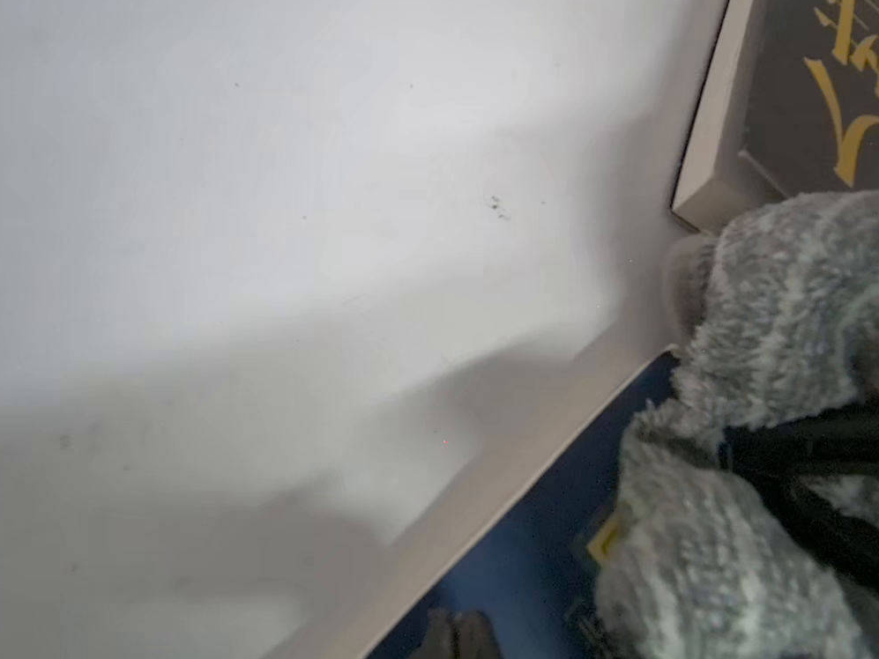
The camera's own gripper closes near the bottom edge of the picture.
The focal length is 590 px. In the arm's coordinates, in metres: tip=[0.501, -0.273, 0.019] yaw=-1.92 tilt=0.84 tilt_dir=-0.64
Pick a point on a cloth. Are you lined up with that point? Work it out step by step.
Cloth: at (844, 299)
Spot straight below the gripper: (433, 628)
Gap right in the picture ≈ 0.057 m
Gap up in the picture ≈ 0.049 m
Picture right, in the arm's axes = (cos(yaw), sin(yaw)) = (cos(-1.92), sin(-1.92)) = (-0.342, -0.940)
Picture up, in the arm's axes = (-sin(yaw), cos(yaw)) = (0.940, -0.342)
Move = gap right × picture right + gap up × picture up = 0.057 × (-0.342, -0.940) + 0.049 × (0.940, -0.342) = (0.027, -0.070) m
Goal = tip + move = (0.501, -0.273) + (0.027, -0.070) = (0.528, -0.343) m
Distance to move = √(0.027² + (-0.070)²) = 0.075 m
Lined up (within 0.02 m)? 0.075 ≥ 0.02, so no
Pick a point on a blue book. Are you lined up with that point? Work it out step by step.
Blue book: at (532, 519)
Spot straight below the gripper: (433, 628)
Gap right in the picture ≈ 0.018 m
Gap up in the picture ≈ 0.017 m
Picture right, in the arm's axes = (cos(yaw), sin(yaw)) = (cos(-1.92), sin(-1.92)) = (-0.342, -0.940)
Picture up, in the arm's axes = (-sin(yaw), cos(yaw)) = (0.940, -0.342)
Move = gap right × picture right + gap up × picture up = 0.018 × (-0.342, -0.940) + 0.017 × (0.940, -0.342) = (0.010, -0.023) m
Goal = tip + move = (0.501, -0.273) + (0.010, -0.023) = (0.511, -0.296) m
Distance to move = √(0.010² + (-0.023)²) = 0.025 m
Lined up (within 0.02 m)? 0.025 ≥ 0.02, so no
